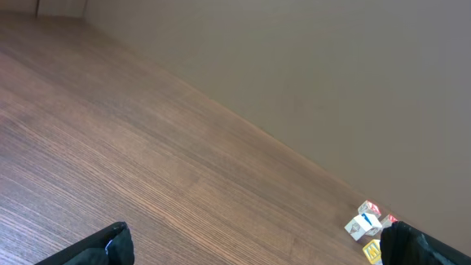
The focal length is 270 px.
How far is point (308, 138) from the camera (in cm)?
62.9
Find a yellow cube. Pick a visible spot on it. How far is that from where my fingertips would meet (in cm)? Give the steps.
Where the fingertips would meet: pixel (258, 236), depth ≈ 9.5 cm
Yellow cube: pixel (371, 249), depth ≈ 44.4 cm
Ahead = object depth - fingertip depth = 44.4 - 9.5 = 34.9 cm
Right of the fingertips ≈ 18.7 cm
Down from the fingertips ≈ 14.6 cm
Total distance = √(ahead² + right² + down²) = √(34.9² + 18.7² + 14.6²) = 42.2 cm
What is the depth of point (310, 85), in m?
0.58
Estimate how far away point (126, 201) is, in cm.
29.1
